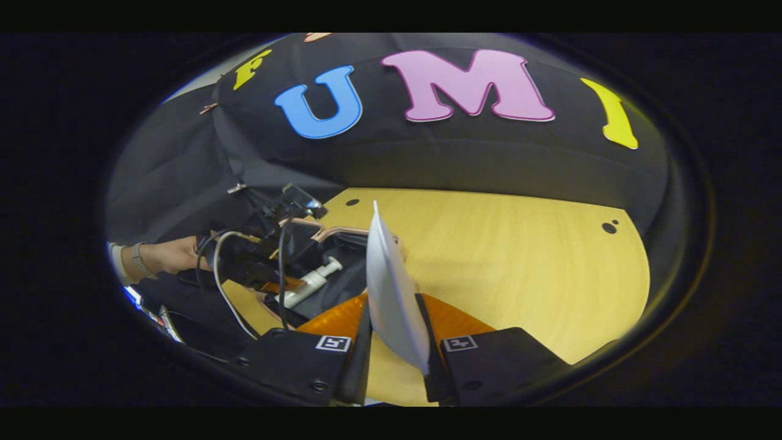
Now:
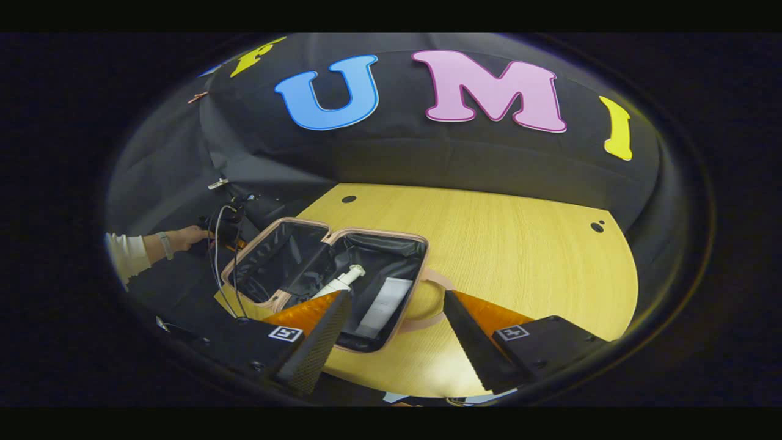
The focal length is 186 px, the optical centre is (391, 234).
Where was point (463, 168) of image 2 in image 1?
[456, 168]
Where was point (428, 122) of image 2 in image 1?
[410, 124]
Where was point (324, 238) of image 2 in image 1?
[314, 236]
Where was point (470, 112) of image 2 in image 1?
[447, 109]
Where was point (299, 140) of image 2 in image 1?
[304, 148]
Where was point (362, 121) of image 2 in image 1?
[352, 128]
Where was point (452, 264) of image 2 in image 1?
[435, 266]
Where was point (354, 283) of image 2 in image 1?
[330, 275]
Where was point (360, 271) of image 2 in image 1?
[338, 265]
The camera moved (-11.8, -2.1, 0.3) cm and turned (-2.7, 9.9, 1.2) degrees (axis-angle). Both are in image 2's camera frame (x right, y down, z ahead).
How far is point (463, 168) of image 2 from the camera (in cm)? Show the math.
Same point in image 1: (456, 168)
Lens distortion: too large to triangulate
Estimated depth: about 49.2 cm
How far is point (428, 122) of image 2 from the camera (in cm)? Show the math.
Same point in image 1: (410, 124)
Lens distortion: too large to triangulate
Estimated depth: about 38.4 cm
